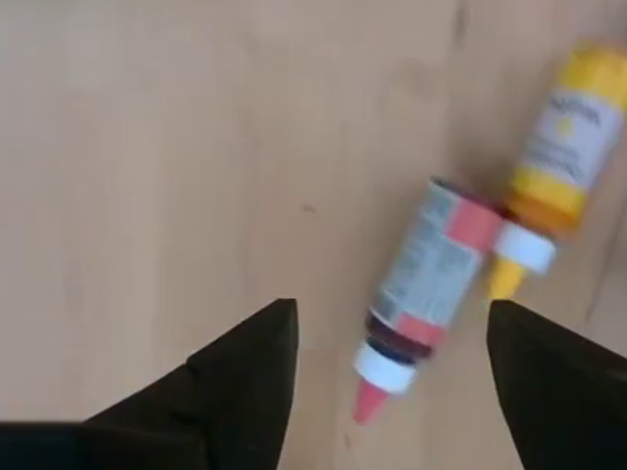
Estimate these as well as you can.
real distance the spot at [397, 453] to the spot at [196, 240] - 15.2 cm
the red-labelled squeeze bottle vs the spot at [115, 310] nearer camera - The red-labelled squeeze bottle
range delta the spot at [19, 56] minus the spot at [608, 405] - 20.2 cm
